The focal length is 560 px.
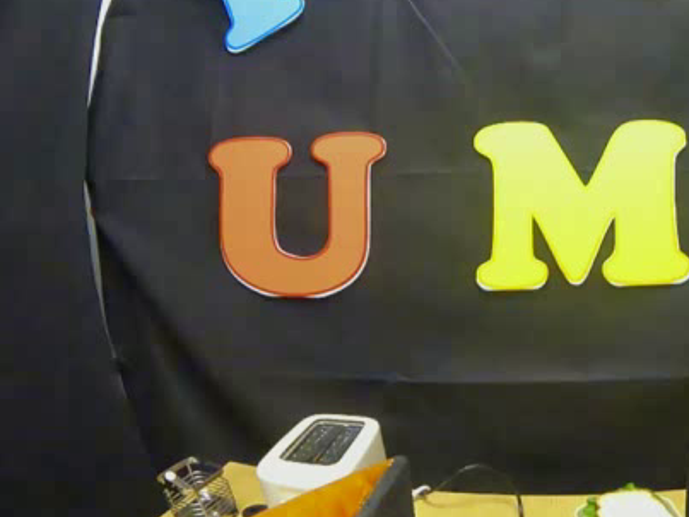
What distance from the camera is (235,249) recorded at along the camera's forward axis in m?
0.890

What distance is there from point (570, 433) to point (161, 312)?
70.7 centimetres

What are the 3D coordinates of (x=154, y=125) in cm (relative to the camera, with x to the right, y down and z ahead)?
(-35.5, -24.8, 91.5)

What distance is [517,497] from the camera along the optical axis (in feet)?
2.247

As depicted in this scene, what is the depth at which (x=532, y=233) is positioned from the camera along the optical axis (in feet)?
2.484

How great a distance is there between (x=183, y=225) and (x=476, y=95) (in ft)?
1.748

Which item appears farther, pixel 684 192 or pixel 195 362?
pixel 195 362

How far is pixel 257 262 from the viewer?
0.882m

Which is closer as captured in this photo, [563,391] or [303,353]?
[563,391]

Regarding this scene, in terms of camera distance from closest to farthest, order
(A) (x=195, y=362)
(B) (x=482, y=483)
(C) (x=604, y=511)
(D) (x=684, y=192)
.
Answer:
(C) (x=604, y=511)
(D) (x=684, y=192)
(B) (x=482, y=483)
(A) (x=195, y=362)

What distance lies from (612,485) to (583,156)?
1.969 feet

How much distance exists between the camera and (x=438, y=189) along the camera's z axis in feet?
2.599

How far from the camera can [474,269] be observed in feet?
2.572

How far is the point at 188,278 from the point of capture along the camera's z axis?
2.987 ft

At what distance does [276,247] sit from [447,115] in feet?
1.151

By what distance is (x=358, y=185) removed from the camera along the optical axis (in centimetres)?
82.7

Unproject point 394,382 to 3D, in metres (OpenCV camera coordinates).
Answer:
(0.068, 0.216, 0.831)

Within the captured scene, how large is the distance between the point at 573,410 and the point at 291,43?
31.43 inches

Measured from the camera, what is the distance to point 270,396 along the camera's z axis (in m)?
0.894

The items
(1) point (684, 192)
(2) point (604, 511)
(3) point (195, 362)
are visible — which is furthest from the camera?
(3) point (195, 362)

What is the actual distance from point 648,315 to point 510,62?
0.486m

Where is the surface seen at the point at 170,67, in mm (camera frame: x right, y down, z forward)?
(-343, -365, 908)

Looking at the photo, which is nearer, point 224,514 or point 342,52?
point 224,514
